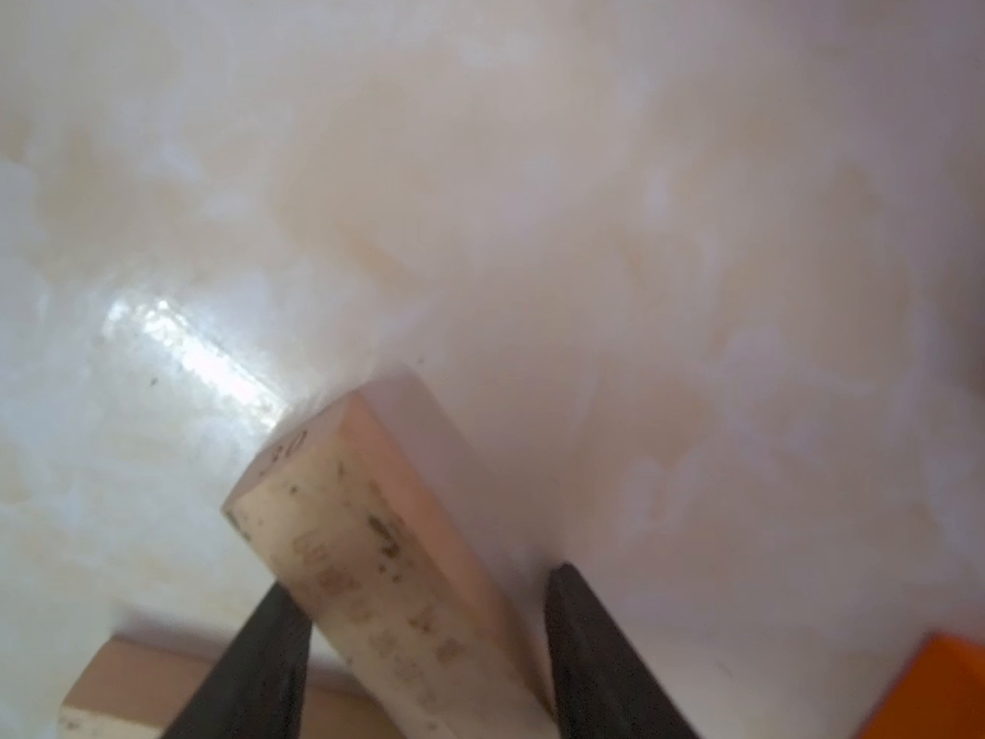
Operator: As pictured, is the plain engraved wooden block seen at [334, 509] to the right or the left of the gripper fingers?
Robot: Left.
Operator: Is the orange block seen at [974, 703] more than 20 centimeters from the gripper's fingertips in a straight line? Write 1 for yes and 0 for no.
Robot: 0
Operator: To land on the orange block seen at [974, 703], should the plain engraved wooden block seen at [334, 509] move up or down on screen?
Robot: Down.
